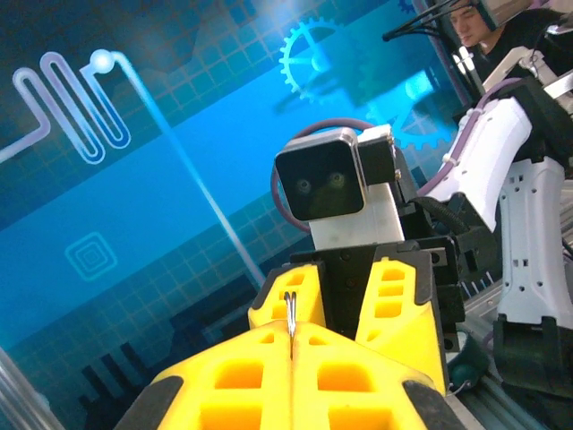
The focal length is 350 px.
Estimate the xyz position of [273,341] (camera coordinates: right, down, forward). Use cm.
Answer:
(-0.3, 2.9, 7.9)

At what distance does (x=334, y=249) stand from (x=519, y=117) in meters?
0.32

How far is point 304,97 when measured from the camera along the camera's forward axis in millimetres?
643

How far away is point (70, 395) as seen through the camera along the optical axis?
66.8 cm

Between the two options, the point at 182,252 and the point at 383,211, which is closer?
the point at 383,211

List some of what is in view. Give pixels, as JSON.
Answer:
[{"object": "keyring", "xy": [290, 316]}]

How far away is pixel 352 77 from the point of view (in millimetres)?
647

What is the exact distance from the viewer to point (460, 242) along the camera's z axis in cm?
26.6

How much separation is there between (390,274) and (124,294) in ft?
2.05

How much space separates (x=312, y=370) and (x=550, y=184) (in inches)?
17.17

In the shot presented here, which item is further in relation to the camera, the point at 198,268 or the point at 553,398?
the point at 198,268

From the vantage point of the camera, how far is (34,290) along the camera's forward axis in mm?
638

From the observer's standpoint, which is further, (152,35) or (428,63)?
(428,63)

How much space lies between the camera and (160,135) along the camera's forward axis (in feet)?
2.05

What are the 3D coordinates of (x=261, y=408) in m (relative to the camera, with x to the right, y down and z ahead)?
(-0.004, 0.031, 0.056)

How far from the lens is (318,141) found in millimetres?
176

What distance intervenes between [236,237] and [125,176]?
23.0 cm

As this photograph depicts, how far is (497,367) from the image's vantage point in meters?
0.39
